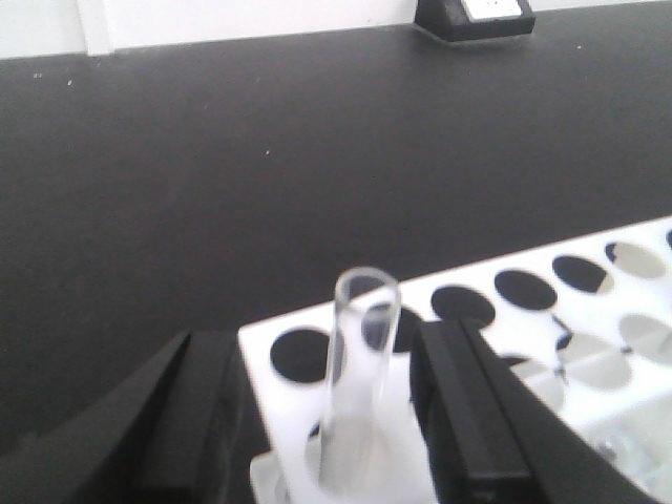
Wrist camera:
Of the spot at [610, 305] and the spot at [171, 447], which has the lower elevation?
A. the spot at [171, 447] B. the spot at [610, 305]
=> B
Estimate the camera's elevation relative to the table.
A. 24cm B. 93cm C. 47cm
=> A
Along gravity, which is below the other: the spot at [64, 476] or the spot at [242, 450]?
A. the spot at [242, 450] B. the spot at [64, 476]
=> A
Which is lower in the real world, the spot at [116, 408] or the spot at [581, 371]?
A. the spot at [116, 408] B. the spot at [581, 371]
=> B
